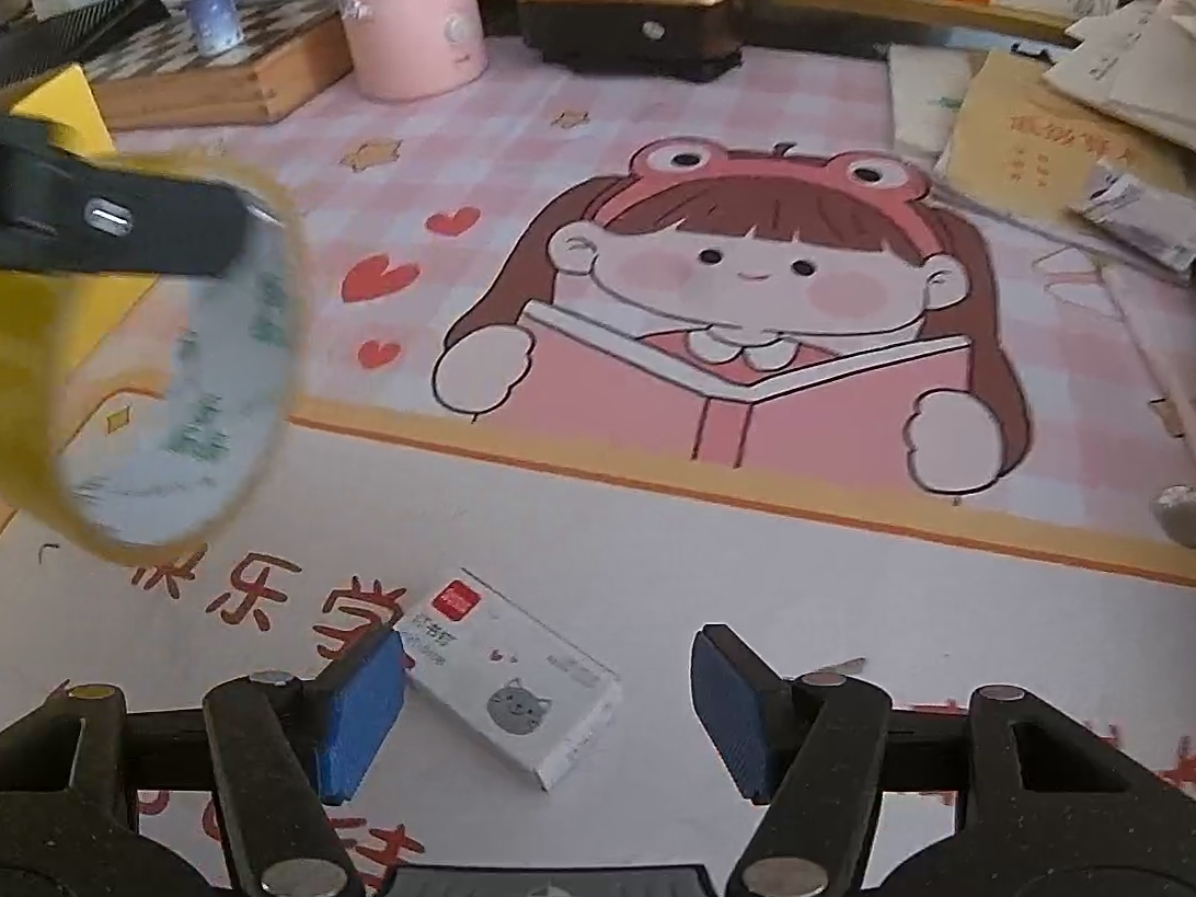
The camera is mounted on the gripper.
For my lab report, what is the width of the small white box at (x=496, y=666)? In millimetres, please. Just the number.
30

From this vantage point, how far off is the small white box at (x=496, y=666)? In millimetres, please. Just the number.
186

